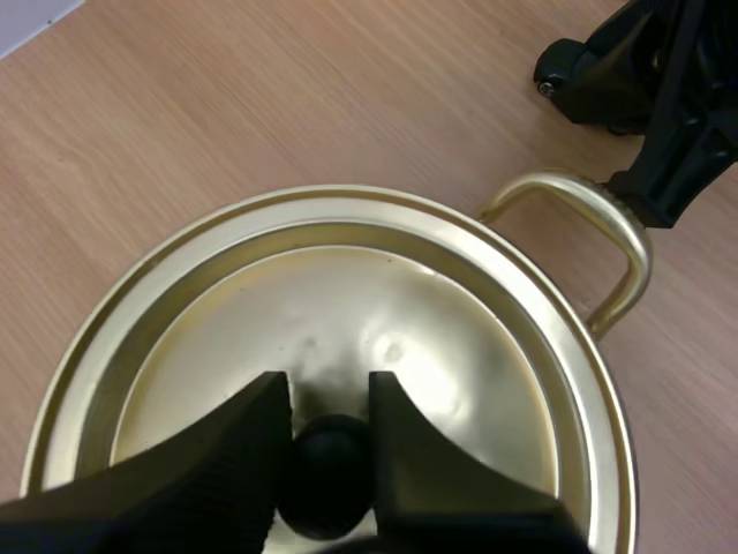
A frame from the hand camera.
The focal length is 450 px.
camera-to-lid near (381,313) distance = 15 centimeters
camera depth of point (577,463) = 13 centimeters
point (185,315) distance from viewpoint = 15 centimeters
